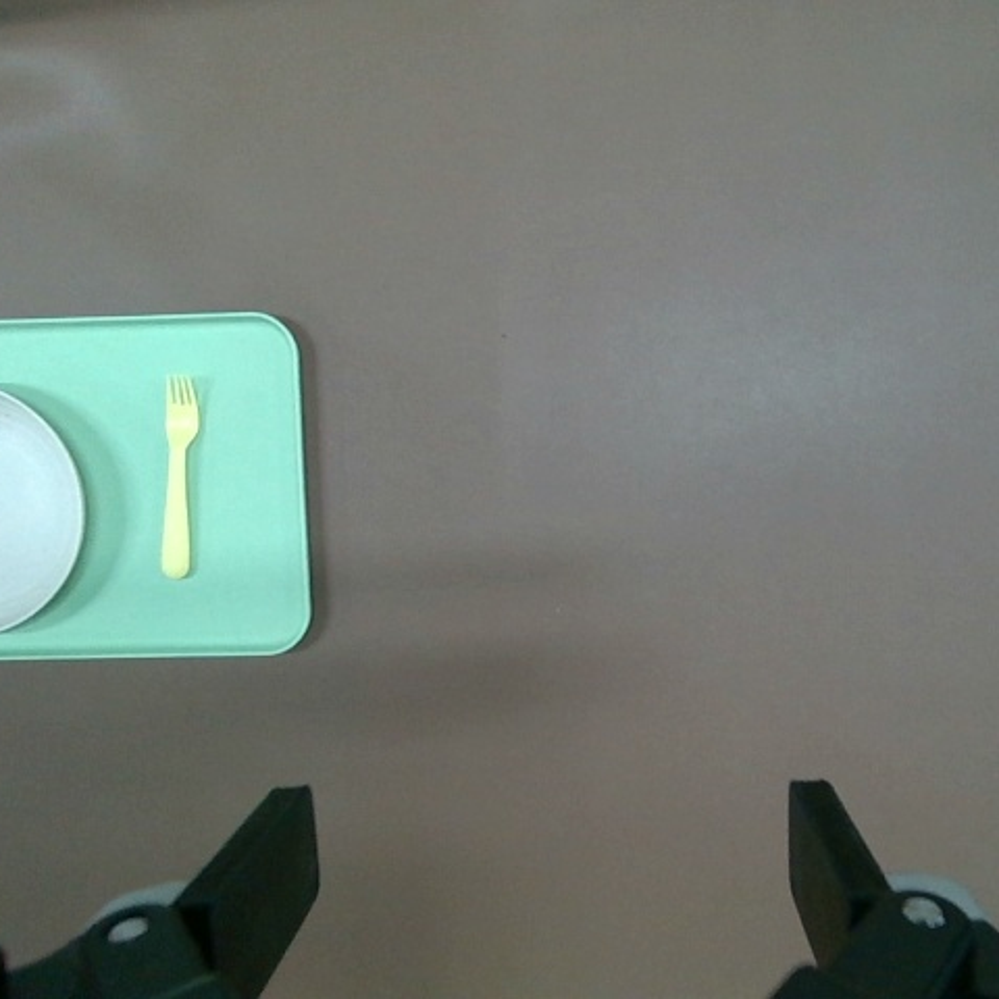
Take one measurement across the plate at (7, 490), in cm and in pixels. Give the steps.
Real span ≈ 18.1 cm
Opposite edges: (10, 396), (10, 627)
Span in pixels = 627 - 396 = 231 px
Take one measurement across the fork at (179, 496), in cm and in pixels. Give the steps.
Real span ≈ 15.6 cm
Opposite edges: (177, 577), (183, 378)
Span in pixels = √((183 - 177)² + (577 - 378)²) = 199 px
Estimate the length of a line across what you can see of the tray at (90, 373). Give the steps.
Real span ≈ 26.5 cm
Opposite edges: (117, 318), (123, 655)
Span in pixels = √((123 - 117)² + (655 - 318)²) = 337 px
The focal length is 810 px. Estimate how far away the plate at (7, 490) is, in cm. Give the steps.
Distance from the camera = focal length × real span / span in pixels = 810 × 18.1 / 231 = 63.5 cm
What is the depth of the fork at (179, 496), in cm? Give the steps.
Distance from the camera = focal length × real span / span in pixels = 810 × 15.6 / 199 = 63.5 cm
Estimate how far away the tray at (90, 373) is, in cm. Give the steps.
Distance from the camera = focal length × real span / span in pixels = 810 × 26.5 / 337 = 63.7 cm
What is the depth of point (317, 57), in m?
0.608
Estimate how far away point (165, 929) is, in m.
0.105
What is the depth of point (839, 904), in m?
0.114
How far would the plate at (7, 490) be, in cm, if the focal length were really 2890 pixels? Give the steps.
Distance from the camera = focal length × real span / span in pixels = 2890 × 18.1 / 231 = 226.4 cm
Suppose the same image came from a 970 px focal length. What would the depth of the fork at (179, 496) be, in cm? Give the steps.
Distance from the camera = focal length × real span / span in pixels = 970 × 15.6 / 199 = 76.0 cm
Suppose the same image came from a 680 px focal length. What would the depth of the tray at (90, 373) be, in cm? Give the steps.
Distance from the camera = focal length × real span / span in pixels = 680 × 26.5 / 337 = 53.5 cm
